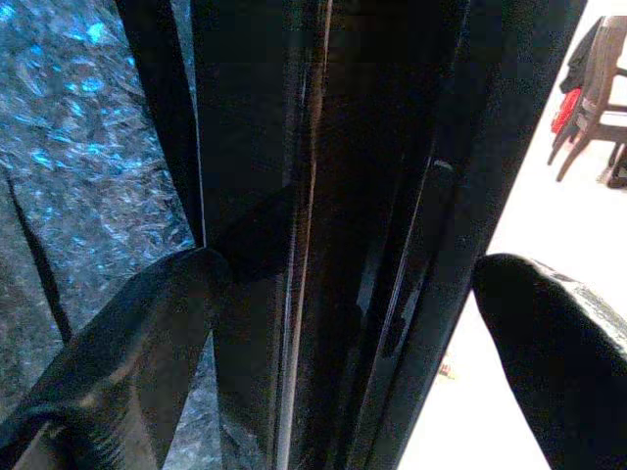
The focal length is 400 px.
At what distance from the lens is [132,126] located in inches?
3.56

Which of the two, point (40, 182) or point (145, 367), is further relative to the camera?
point (40, 182)

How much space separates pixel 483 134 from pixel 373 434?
13.7 cm

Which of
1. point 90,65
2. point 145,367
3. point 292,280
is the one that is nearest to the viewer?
point 145,367

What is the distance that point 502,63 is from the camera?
84mm

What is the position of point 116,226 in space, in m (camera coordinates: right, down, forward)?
(-0.050, -0.001, 0.102)

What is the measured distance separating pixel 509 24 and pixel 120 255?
4.25 inches

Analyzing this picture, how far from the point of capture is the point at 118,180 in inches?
3.75

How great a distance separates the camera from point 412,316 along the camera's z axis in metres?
0.129

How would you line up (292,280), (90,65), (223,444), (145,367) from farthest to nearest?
(223,444), (292,280), (90,65), (145,367)

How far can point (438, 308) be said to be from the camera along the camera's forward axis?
0.125 meters

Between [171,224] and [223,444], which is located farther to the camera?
[223,444]

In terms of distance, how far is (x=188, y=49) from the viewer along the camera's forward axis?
88 mm

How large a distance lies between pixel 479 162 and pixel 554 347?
1.82 inches

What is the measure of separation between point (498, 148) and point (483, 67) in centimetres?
2.0

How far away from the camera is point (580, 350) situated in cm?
6.5

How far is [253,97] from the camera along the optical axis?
8.0 centimetres

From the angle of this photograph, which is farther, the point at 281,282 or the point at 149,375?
the point at 281,282

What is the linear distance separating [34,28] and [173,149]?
34mm

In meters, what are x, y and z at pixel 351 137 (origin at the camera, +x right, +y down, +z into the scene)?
(0.009, -0.022, 0.090)

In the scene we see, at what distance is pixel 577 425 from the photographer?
0.215 feet

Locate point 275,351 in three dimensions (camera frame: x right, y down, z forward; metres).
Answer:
(-0.010, 0.035, 0.116)

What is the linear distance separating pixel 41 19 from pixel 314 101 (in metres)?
0.054
